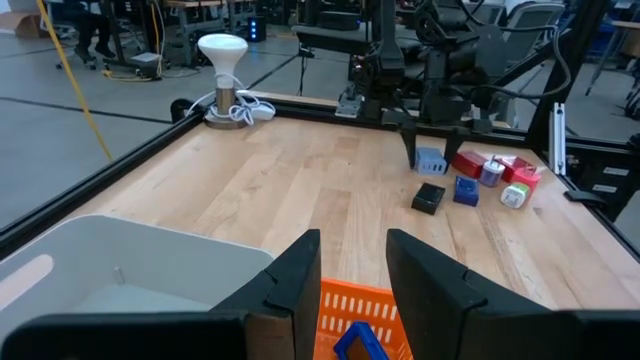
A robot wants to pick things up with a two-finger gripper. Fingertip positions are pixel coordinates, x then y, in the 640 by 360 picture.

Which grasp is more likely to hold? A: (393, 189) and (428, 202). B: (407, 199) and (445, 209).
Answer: B

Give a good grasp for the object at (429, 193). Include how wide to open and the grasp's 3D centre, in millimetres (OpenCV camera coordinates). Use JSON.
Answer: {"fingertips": [[410, 194], [446, 207]], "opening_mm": 56, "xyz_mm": [159, 26, 487]}

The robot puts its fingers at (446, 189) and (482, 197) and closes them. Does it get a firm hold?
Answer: Yes

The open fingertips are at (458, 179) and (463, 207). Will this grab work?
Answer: Yes

